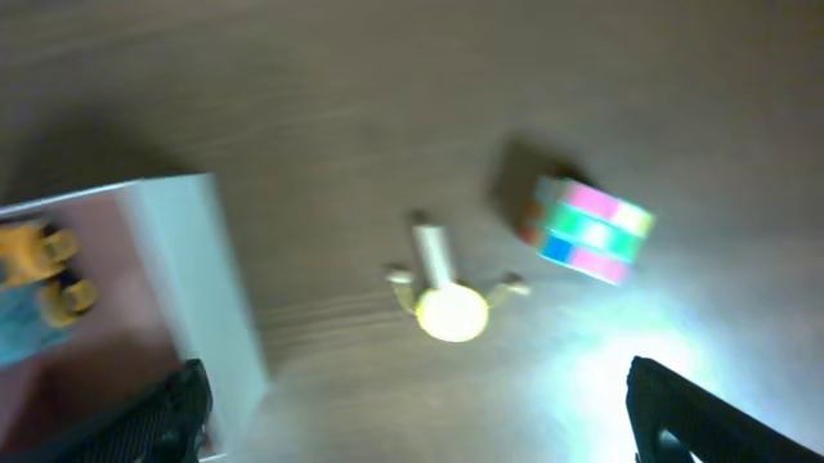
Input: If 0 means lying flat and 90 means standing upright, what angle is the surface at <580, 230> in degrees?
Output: 2 deg.
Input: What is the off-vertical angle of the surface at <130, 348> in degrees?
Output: 90 deg.
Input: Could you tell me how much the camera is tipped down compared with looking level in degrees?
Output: 80 deg.
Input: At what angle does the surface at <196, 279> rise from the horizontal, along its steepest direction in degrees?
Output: 83 deg.
